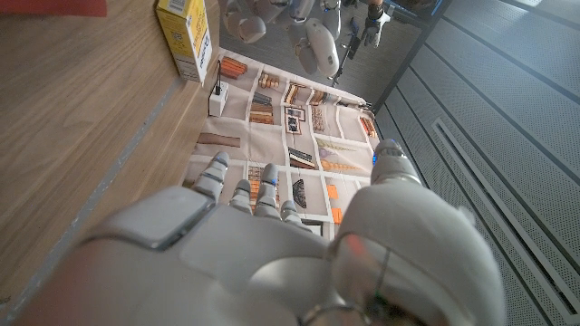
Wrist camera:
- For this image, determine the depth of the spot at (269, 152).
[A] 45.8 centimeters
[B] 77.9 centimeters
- B
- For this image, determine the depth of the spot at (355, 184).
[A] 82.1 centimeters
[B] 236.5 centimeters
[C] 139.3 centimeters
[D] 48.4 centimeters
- A
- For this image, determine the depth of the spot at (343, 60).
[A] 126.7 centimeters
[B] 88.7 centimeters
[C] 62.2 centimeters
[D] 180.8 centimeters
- D
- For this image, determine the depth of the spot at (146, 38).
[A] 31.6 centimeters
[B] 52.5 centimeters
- A
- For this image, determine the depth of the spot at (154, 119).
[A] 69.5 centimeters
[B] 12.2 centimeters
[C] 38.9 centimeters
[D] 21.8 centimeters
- C
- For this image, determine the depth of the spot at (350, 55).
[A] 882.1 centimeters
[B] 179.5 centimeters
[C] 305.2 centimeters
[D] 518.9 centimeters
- B
